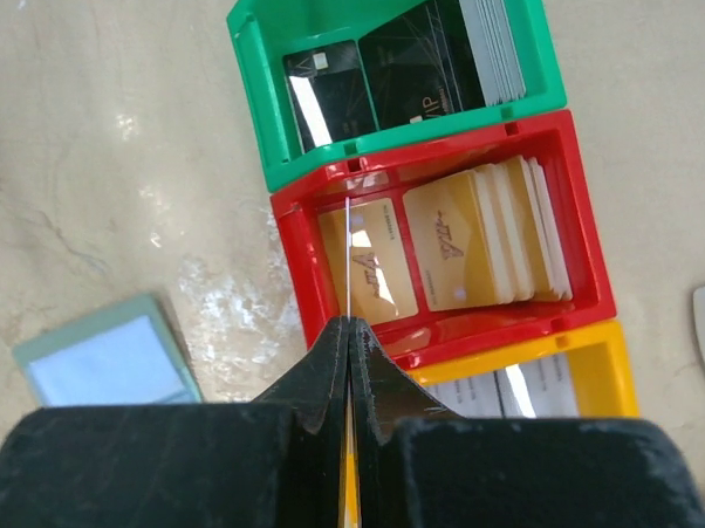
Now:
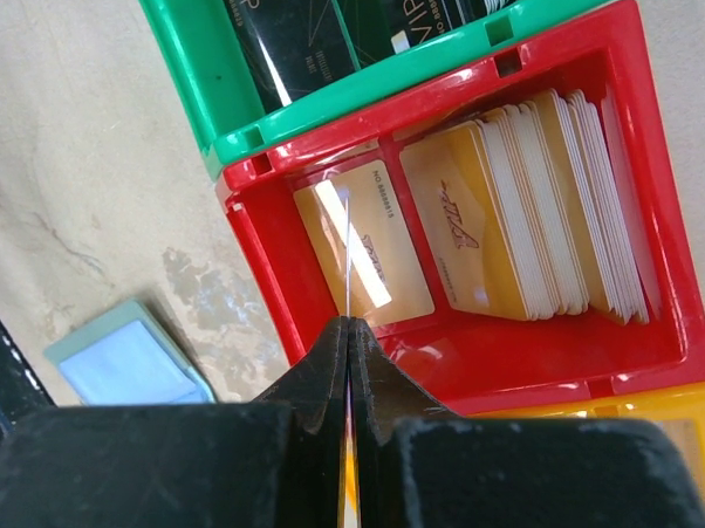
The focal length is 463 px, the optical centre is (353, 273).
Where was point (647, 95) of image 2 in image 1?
[576, 156]
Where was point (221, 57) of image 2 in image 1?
[287, 109]
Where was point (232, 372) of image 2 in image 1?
[225, 373]
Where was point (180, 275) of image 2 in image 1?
[192, 279]
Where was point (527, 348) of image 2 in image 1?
[501, 317]
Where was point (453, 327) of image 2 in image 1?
[436, 320]
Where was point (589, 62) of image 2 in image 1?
[546, 138]
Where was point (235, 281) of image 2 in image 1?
[248, 286]
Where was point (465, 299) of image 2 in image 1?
[444, 299]
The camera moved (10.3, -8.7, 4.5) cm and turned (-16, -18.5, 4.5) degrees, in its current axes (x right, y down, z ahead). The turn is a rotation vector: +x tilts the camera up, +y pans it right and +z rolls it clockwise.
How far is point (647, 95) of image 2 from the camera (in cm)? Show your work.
Same point in image 1: (576, 156)
Lens distortion: small
Without the rotation = (576, 156) rotated by (16, 18.5, -4.5) degrees = (841, -90)
Parallax in x = 841 - 647 = 194 px
Pixels from centre = 841 - 353 = 488 px
Depth = (focal length · move right - pixels from centre · move ahead) / parallax = (463 · 10.3 - 488 · 4.5) / 194 = (4768.9 - 2196) / 194 = 2572.9 / 194 = 13.3 cm
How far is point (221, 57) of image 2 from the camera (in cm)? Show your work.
Same point in image 1: (287, 109)
Lens distortion: small
Without the rotation = (287, 109) rotated by (16, 18.5, -4.5) degrees = (420, -58)
Parallax in x = 420 - 221 = 199 px
Pixels from centre = 420 - 353 = 67 px
Depth = (focal length · move right - pixels from centre · move ahead) / parallax = (463 · 10.3 - 67 · 4.5) / 199 = (4768.9 - 301.5) / 199 = 4467.4 / 199 = 22.4 cm
